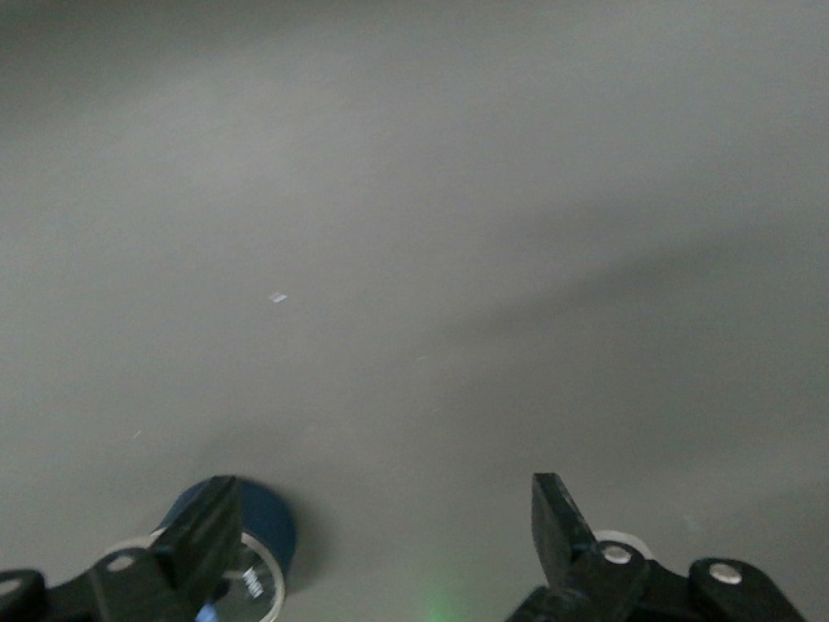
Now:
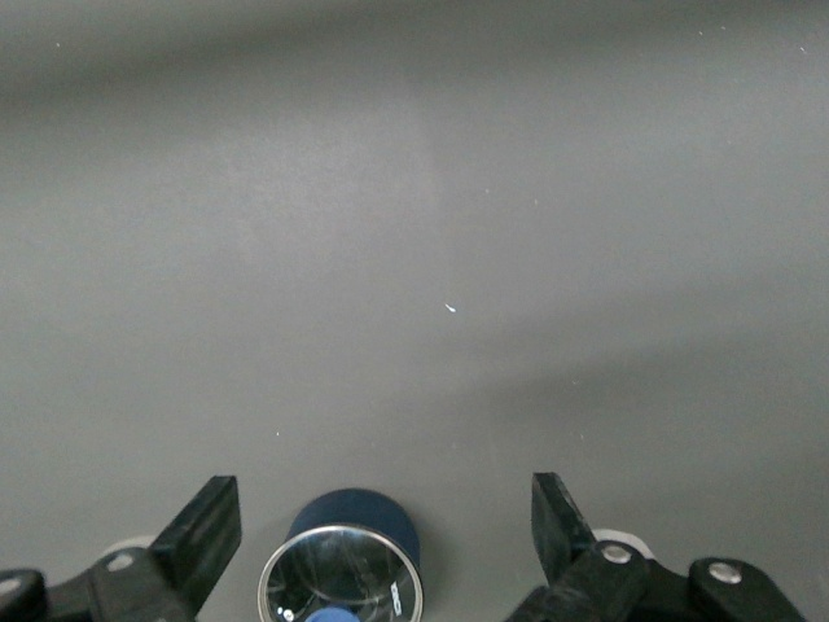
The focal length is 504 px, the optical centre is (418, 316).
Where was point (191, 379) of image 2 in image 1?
[41, 395]
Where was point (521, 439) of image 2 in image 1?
[374, 419]
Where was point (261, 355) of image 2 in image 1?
[102, 365]
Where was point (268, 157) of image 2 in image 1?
[53, 166]
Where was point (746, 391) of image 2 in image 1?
[597, 350]
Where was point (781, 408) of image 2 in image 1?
[635, 363]
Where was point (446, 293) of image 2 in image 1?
[268, 285]
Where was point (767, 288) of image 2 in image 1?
[605, 242]
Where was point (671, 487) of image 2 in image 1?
[532, 449]
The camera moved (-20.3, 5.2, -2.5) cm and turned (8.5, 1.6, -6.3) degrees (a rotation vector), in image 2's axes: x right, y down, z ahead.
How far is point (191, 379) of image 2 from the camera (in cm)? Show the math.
Match in image 1: (41, 395)
Lens distortion: small
Corrected for the turn = (41, 395) rotated by (-8.5, -1.6, 6.3) degrees = (-4, 431)
Parallax in x = -4 - 191 = -195 px
Pixels from centre = -4 - 418 = -422 px
Depth = (focal length * move right - pixels from centre * move ahead) / parallax = (504 * (-20.3) - (-422) * (-2.5)) / (-195) = (-10231.2 - 1055) / (-195) = -11286.2 / (-195) = 57.9 cm
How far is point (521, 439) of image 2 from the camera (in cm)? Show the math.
Match in image 1: (374, 419)
Lens distortion: small
Corrected for the turn = (374, 419) rotated by (-8.5, -1.6, 6.3) degrees = (342, 494)
Parallax in x = 342 - 521 = -179 px
Pixels from centre = 342 - 418 = -76 px
Depth = (focal length * move right - pixels from centre * move ahead) / parallax = (504 * (-20.3) - (-76) * (-2.5)) / (-179) = (-10231.2 - 190) / (-179) = -10421.2 / (-179) = 58.2 cm
